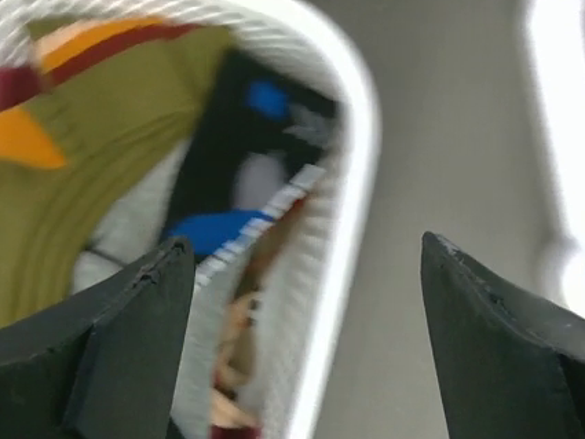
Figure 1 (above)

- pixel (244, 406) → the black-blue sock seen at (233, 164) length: 15 cm
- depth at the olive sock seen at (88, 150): 31 cm
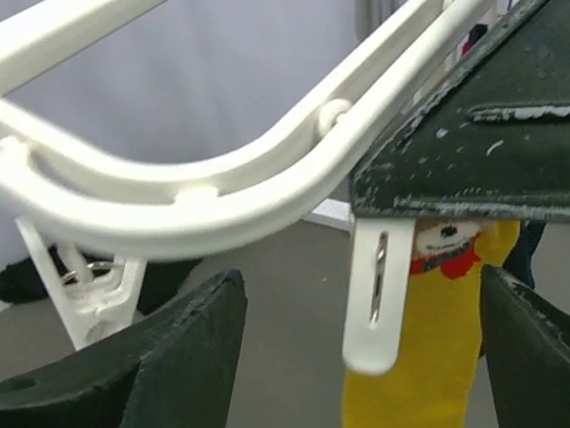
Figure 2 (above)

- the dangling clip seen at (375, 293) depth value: 14 cm
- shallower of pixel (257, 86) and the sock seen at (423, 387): The sock seen at (423, 387)
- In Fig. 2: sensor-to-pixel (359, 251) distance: 14 cm
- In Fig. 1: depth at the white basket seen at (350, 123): 26 cm
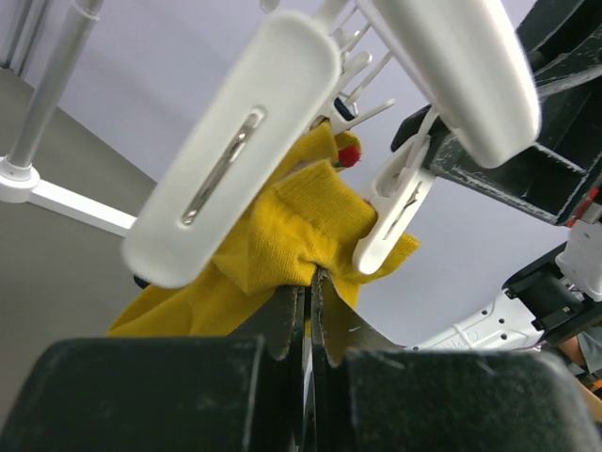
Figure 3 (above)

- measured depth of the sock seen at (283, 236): 12 cm
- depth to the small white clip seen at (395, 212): 13 cm
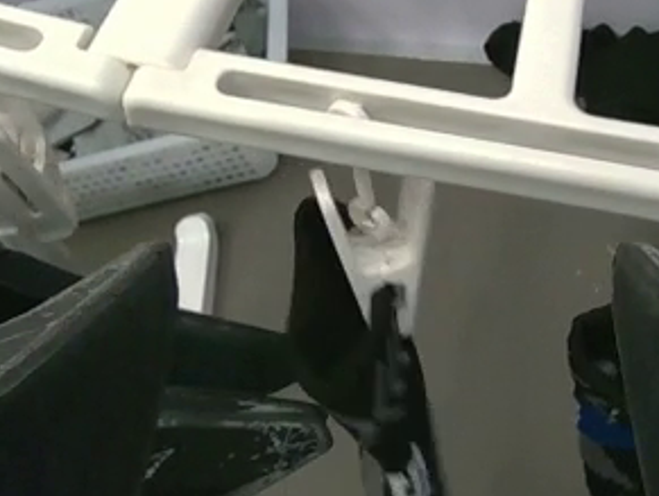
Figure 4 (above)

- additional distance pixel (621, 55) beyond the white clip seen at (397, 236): 50 cm
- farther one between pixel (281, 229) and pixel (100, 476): Pixel (281, 229)
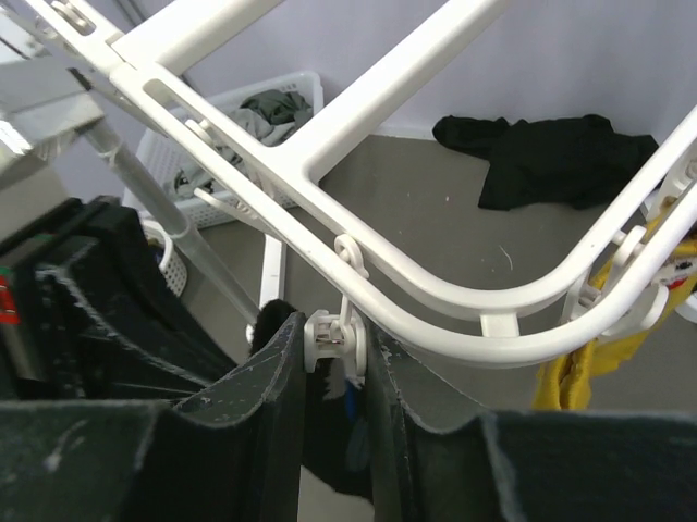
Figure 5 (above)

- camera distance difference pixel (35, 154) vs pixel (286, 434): 5 cm
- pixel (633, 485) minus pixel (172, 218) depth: -36 cm
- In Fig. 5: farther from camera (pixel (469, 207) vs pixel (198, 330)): Pixel (469, 207)
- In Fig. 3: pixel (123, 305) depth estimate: 46 cm
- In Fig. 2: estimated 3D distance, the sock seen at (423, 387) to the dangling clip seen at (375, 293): 19 cm
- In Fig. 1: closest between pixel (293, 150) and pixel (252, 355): Pixel (293, 150)
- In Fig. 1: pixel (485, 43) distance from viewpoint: 34 cm
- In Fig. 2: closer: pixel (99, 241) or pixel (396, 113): Pixel (99, 241)
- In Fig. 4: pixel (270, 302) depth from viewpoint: 72 cm
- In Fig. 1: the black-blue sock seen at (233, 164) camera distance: 29 cm
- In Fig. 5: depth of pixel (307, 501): 48 cm
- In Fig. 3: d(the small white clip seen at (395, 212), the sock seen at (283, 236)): 4 cm
